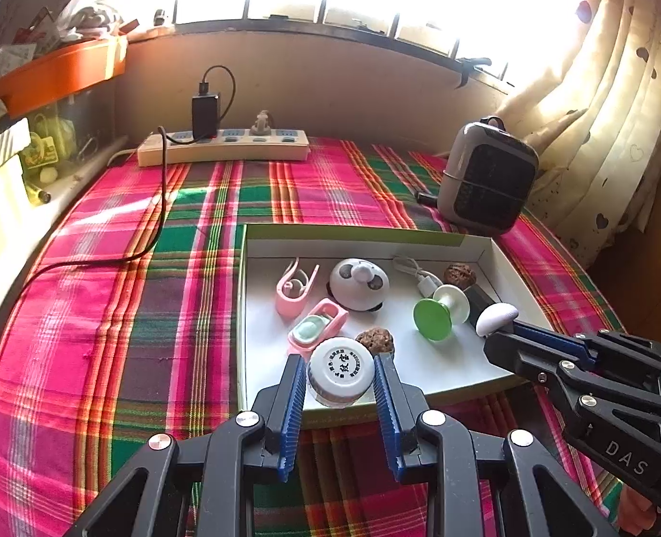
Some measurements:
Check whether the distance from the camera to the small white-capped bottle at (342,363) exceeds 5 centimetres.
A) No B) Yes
B)
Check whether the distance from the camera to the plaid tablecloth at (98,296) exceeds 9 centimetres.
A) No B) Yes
B)
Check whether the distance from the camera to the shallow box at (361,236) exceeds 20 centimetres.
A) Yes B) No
A)
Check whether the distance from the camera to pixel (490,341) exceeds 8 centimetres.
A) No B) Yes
B)
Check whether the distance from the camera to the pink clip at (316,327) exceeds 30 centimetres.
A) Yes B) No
B)
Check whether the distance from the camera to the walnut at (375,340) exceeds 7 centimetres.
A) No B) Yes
B)
